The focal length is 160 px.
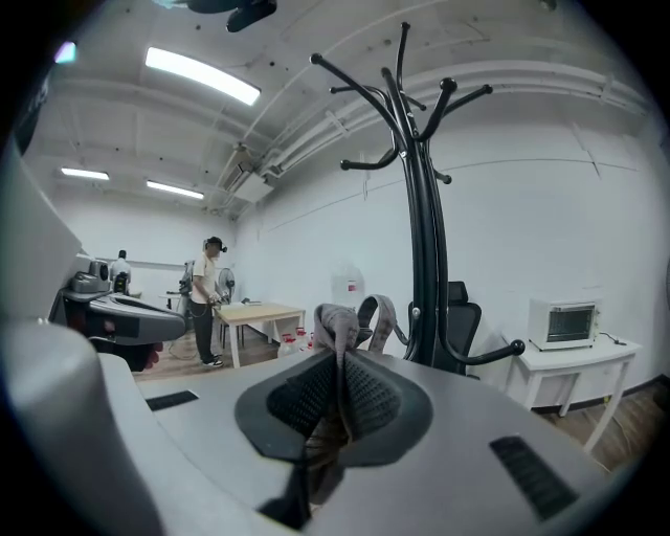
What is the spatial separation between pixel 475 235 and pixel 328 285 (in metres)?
1.681

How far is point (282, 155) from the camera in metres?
1.893

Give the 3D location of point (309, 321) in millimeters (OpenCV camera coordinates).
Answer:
(-427, 756, 2236)

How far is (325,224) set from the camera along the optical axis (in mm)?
2150

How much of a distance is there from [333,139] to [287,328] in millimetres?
2891

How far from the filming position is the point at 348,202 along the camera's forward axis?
1927 millimetres

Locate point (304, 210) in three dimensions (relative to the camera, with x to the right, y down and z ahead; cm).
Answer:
(-56.3, -96.9, 247.5)

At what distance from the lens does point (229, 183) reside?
2.595m

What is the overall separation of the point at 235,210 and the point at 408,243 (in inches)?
204.04

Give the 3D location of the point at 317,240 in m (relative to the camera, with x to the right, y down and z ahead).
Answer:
(-0.296, -0.425, 2.220)

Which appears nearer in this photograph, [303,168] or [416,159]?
[416,159]

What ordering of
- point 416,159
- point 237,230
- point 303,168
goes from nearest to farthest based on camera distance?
1. point 416,159
2. point 303,168
3. point 237,230

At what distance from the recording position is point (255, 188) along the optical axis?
9.255 feet

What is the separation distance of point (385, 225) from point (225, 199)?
4441mm

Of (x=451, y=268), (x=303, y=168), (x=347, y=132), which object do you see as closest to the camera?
(x=451, y=268)

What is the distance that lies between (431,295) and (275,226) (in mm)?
3276

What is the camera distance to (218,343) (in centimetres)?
220.3

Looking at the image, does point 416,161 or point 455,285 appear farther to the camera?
point 455,285

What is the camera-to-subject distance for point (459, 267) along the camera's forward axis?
1151 mm

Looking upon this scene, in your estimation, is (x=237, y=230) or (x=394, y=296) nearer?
(x=394, y=296)

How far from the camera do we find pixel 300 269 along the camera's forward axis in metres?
2.412

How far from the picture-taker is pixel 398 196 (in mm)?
1520

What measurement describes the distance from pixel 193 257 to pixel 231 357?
3.733 metres
